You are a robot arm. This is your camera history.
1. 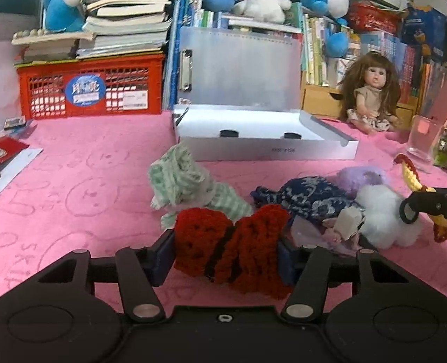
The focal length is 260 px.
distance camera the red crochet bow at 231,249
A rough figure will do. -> 13 centimeters.
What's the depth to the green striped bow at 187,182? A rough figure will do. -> 19 centimeters.
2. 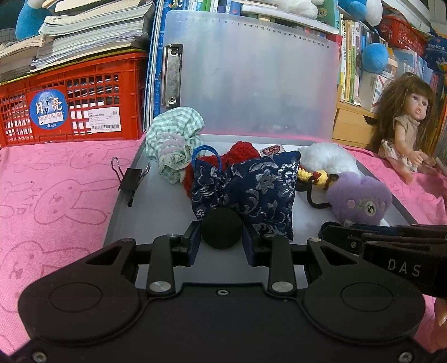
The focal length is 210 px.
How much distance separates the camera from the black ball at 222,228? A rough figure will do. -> 15 centimeters.
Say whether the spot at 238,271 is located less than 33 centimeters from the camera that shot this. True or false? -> True.
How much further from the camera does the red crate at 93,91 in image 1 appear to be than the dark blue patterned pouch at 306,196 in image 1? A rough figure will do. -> 31 centimeters.
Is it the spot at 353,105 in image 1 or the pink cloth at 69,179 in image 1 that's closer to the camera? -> The pink cloth at 69,179 in image 1.
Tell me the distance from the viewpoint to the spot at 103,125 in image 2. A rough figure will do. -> 31 centimeters.
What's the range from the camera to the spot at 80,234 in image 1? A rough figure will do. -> 20 centimeters.
